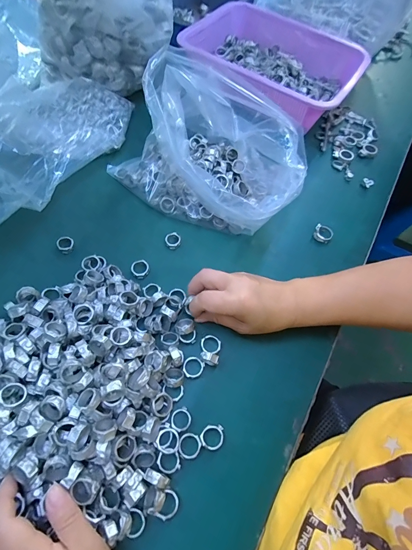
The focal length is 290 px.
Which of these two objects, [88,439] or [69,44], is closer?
[88,439]

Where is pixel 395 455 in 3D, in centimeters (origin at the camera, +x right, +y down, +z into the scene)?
(12.6, 12.0, 19.6)

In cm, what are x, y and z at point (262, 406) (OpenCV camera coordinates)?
(6.1, 14.3, 31.9)

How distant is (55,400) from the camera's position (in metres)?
0.262

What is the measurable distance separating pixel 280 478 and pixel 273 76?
0.635 meters

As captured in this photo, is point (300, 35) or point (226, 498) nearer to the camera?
point (226, 498)

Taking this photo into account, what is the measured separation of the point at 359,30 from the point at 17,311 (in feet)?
2.582

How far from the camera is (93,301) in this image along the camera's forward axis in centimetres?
33.4

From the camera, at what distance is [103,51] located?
0.437 m

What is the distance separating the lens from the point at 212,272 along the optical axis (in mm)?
323

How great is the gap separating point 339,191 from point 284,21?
0.377 m

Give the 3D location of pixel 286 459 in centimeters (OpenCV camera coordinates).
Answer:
(8.1, 18.6, 29.7)

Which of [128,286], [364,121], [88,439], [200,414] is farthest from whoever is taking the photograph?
[364,121]

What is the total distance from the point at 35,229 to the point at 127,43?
11.96 inches

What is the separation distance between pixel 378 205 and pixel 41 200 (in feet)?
1.643

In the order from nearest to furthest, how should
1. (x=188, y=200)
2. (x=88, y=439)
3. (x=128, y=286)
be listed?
1. (x=88, y=439)
2. (x=128, y=286)
3. (x=188, y=200)

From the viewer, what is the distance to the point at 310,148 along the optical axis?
52.1 centimetres

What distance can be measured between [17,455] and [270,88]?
56.2cm

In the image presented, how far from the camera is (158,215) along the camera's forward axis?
0.426 metres

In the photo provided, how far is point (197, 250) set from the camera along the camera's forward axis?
0.404 m

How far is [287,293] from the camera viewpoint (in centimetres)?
33.3

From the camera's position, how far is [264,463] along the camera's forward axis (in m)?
0.293

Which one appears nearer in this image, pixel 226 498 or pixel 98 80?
pixel 226 498
